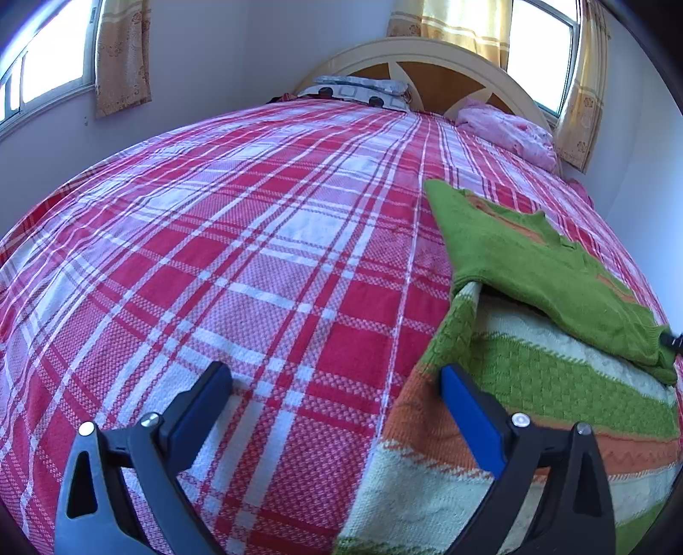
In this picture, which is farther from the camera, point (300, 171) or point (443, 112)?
point (443, 112)

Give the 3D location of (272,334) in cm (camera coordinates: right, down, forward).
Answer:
(-3.0, 2.0, 12.6)

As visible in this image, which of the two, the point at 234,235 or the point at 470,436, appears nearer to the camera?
the point at 470,436

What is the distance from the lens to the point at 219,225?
0.625 ft

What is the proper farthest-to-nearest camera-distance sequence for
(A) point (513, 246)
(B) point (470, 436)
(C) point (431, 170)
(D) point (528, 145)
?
(D) point (528, 145) → (C) point (431, 170) → (A) point (513, 246) → (B) point (470, 436)

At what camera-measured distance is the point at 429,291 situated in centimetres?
16.0

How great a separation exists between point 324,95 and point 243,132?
3.142 ft

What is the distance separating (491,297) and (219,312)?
0.17 metres

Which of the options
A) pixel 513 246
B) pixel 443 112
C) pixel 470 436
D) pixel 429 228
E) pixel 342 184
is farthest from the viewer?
pixel 443 112

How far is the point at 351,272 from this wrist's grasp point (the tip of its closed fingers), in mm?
60

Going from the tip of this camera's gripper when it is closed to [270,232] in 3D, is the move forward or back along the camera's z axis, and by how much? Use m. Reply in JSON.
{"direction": "forward", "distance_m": 0.056}

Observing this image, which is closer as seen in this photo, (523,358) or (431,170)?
(523,358)

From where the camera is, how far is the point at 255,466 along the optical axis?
0.265 ft

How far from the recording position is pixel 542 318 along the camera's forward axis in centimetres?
14.2

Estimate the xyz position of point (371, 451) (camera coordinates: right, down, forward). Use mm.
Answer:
(15, 62, 90)

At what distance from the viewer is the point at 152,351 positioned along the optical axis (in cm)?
10.7

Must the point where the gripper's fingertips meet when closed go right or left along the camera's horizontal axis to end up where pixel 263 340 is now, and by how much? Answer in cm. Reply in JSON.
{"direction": "left", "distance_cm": 3.3}

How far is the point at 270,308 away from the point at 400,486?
105mm

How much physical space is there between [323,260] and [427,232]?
10.2cm

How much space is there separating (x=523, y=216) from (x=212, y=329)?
14.26 inches

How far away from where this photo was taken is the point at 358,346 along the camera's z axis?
126 millimetres

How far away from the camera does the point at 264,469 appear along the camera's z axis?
0.08m

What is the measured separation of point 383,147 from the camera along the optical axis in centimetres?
38.3

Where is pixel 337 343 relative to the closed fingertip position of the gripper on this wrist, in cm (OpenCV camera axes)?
(0.3, -1.1, -0.4)

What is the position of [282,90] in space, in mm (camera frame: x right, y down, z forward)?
(-343, -1391, 1379)

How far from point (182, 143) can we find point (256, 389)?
0.49 metres

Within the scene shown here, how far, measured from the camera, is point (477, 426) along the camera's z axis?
70 millimetres
